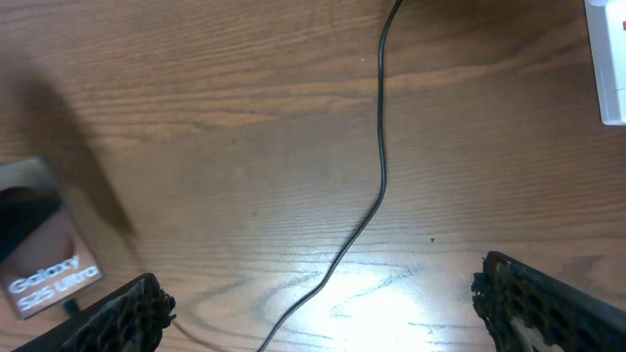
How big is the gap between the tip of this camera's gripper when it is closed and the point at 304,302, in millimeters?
289

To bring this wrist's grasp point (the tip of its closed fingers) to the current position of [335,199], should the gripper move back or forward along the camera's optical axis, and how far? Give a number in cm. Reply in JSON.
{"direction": "forward", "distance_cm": 25.1}

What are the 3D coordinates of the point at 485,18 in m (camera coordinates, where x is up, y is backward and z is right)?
(0.151, -0.303, 0.169)

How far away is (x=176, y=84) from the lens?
1.253ft

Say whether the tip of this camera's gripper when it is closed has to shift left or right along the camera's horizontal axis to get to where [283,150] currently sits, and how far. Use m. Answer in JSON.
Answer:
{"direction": "left", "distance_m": 0.030}

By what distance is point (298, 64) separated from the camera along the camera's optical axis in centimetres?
34.7

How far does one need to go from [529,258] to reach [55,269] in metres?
0.48

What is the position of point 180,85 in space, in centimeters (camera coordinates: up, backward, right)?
(10.7, -38.1, -15.6)

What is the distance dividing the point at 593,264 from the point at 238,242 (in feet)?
1.18

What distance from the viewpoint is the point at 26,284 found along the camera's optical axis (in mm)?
316

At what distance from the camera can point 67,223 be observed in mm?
353

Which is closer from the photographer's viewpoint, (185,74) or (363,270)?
(363,270)

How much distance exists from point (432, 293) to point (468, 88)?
0.21 meters

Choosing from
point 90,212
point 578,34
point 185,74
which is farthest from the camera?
point 90,212

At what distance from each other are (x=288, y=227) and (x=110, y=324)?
0.29 metres

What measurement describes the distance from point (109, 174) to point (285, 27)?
292 mm

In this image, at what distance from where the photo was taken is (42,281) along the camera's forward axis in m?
0.32

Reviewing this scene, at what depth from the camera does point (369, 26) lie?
0.33 meters

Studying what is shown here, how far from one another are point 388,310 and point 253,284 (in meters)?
0.16

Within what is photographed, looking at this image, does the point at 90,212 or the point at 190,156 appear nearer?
the point at 190,156

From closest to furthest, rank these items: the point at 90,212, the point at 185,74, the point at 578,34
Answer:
the point at 578,34 < the point at 185,74 < the point at 90,212

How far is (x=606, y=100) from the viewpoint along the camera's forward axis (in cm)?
27.7

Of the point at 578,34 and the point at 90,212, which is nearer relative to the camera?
the point at 578,34

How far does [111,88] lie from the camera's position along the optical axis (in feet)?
1.32

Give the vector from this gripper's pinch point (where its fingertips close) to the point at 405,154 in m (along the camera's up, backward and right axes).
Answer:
(0.056, -0.232, 0.099)

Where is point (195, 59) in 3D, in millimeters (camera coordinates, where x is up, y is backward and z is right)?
(137, -375, -136)

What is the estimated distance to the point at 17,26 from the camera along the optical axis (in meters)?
0.43
